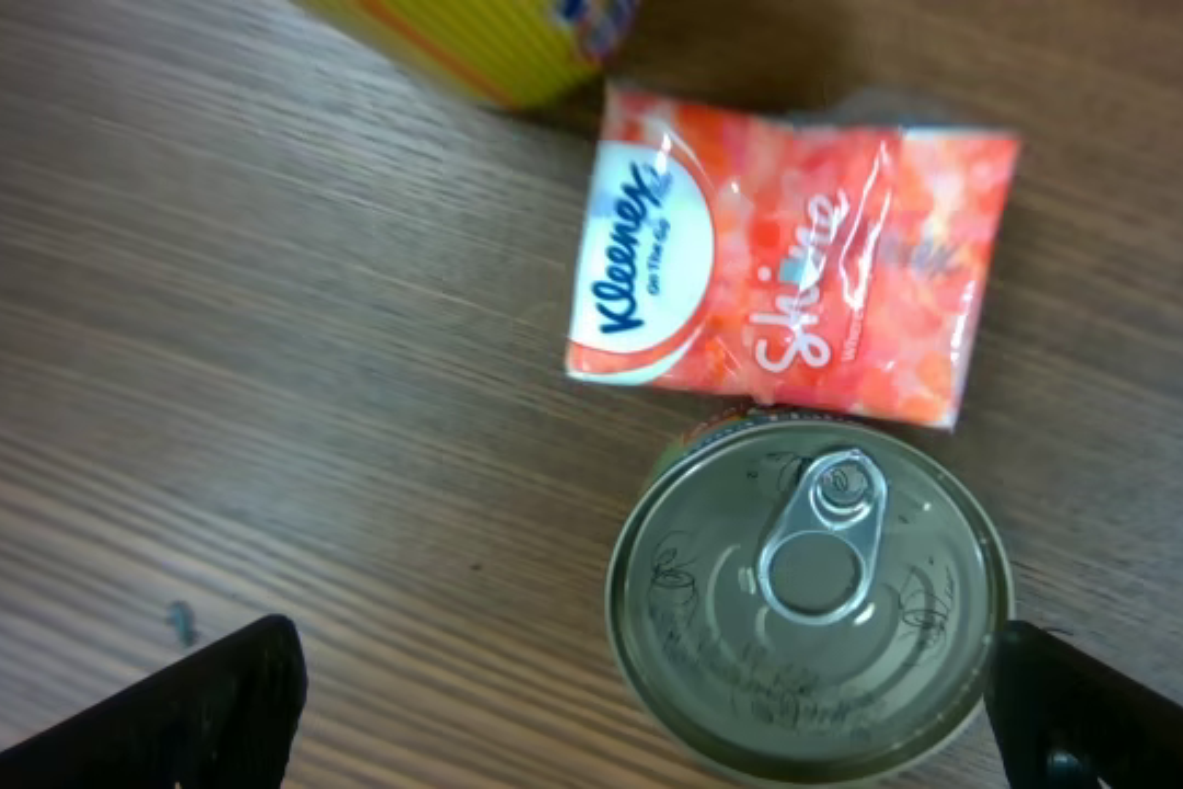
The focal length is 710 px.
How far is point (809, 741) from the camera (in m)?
0.13
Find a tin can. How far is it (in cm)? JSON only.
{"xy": [811, 588], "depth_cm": 12.8}
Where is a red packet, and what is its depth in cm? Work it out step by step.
Location: (780, 275)
Endpoints: (585, 229), (984, 281)
Size in pixels = √((984 − 585)² + (281 − 229)²) = 402 px
Physical size ≈ 6.9 cm
Depth = focal length × physical size ÷ size in pixels = 710 × 6.9 ÷ 402 = 12.2 cm
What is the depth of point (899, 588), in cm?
12.7
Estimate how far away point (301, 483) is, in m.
0.18
